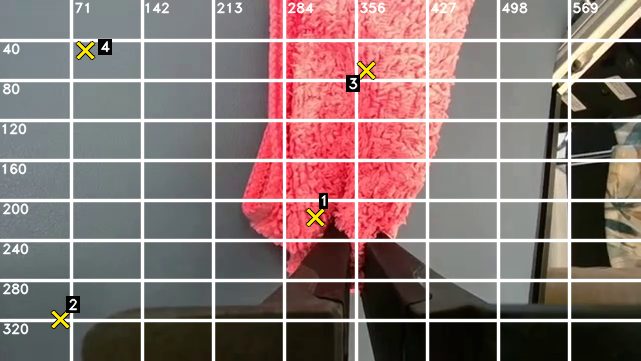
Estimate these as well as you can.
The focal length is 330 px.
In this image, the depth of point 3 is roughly eleven centimetres.
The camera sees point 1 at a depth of ten centimetres.
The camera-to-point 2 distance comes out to eight centimetres.
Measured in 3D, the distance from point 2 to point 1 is seven centimetres.
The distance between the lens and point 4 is nine centimetres.
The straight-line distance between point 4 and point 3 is eight centimetres.
